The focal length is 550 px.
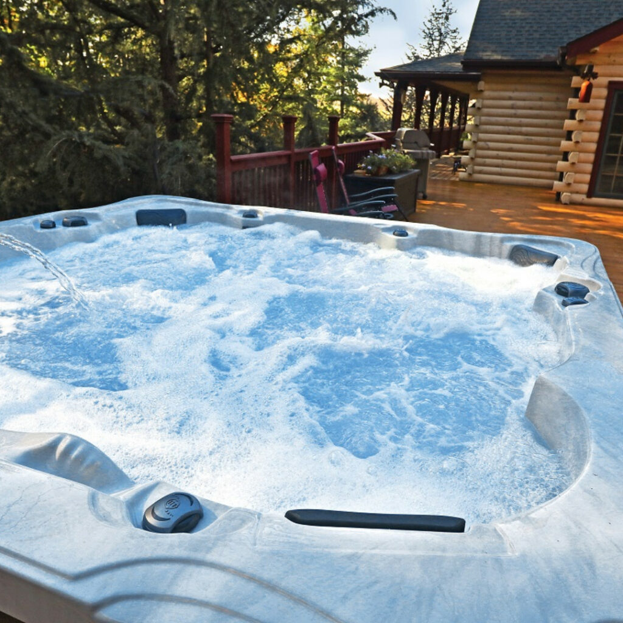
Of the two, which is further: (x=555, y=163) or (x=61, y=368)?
(x=555, y=163)

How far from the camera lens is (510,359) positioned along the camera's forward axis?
2383 mm

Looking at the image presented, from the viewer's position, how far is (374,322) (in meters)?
2.79

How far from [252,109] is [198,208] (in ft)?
11.4

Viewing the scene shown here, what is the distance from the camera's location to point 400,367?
2357mm

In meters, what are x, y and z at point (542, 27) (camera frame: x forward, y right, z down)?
(9.12, 3.84, -4.71)

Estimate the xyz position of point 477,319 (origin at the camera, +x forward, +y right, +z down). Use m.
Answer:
(2.81, 0.85, 0.04)

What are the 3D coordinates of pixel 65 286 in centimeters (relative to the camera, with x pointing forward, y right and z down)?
(309, -138, -14)

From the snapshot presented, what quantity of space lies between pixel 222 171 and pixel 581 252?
2850mm

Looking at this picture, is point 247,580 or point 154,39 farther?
point 154,39

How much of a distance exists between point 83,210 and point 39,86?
240cm

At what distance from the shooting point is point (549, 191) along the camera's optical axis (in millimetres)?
8680

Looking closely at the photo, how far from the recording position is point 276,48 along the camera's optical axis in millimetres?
7660

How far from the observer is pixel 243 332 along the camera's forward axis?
268 cm

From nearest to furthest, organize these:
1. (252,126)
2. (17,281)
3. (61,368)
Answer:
(61,368) → (17,281) → (252,126)

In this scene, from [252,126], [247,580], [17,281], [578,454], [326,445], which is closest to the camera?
[247,580]

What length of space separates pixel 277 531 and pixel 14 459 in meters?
0.67

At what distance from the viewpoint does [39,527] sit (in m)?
1.04

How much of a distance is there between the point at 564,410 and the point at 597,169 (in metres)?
6.95

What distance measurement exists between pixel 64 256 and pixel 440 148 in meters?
12.6

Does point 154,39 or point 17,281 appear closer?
point 17,281

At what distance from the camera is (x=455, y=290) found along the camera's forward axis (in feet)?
10.3

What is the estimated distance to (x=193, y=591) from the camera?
91 cm
